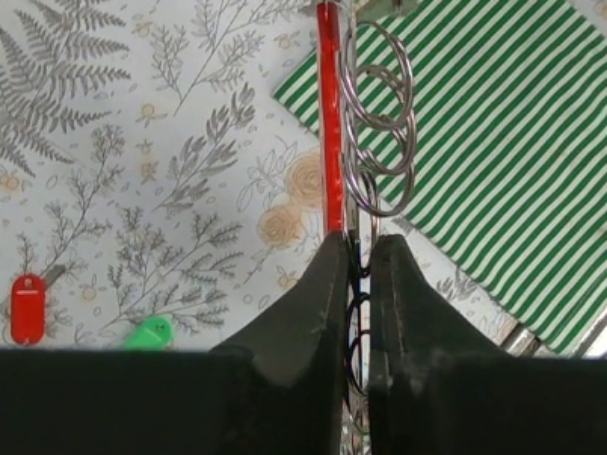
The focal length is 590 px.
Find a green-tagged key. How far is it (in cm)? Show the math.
Position in the image: (153, 334)
Edge pixels: (130, 334), (171, 334)
Size in the image = 171 − 130 = 41 px
True size ≈ 2.7 cm
Distance from the camera = focal length × true size / size in the image = 590 × 2.7 / 41 = 38.9 cm
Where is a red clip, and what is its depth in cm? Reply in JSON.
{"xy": [29, 289], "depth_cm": 40.1}
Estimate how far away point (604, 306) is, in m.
0.427
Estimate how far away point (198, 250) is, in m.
0.415
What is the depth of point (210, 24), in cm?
41.6
